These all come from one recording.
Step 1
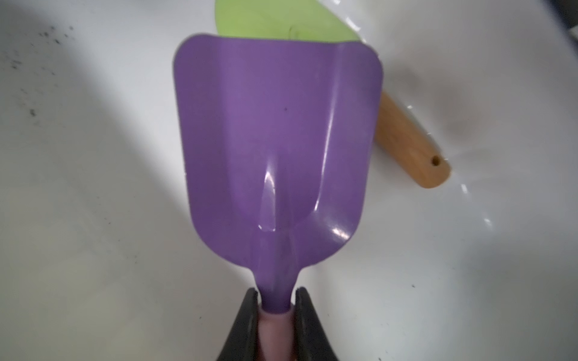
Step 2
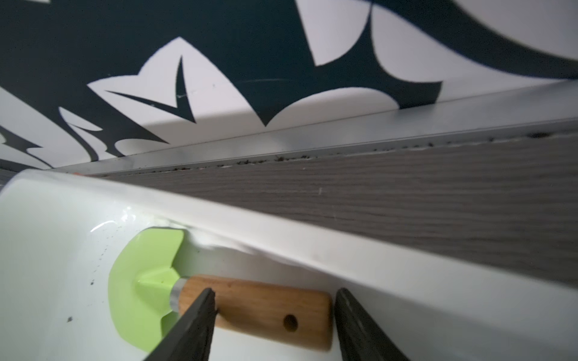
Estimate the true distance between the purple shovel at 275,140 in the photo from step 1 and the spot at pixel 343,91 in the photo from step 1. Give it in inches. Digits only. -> 1.3
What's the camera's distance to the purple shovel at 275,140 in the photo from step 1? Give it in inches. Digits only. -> 3.3
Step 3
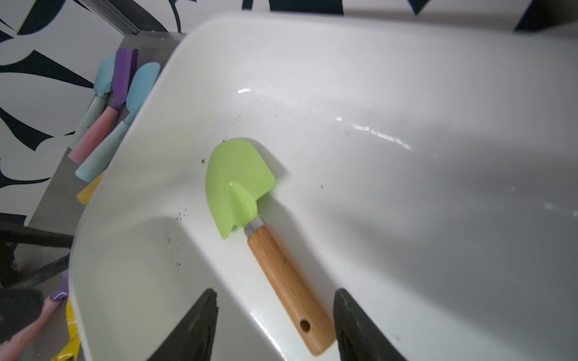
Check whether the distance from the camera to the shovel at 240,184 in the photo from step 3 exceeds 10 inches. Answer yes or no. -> no
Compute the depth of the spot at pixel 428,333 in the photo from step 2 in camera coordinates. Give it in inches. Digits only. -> 3.2
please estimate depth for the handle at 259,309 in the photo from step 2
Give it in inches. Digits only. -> 3.2
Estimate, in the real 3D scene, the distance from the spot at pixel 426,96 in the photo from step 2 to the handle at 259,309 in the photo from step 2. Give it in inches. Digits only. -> 5.8
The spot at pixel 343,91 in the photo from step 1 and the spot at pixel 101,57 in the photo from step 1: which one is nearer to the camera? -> spot at pixel 343,91 in the photo from step 1
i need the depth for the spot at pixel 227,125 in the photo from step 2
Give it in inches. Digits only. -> 7.1
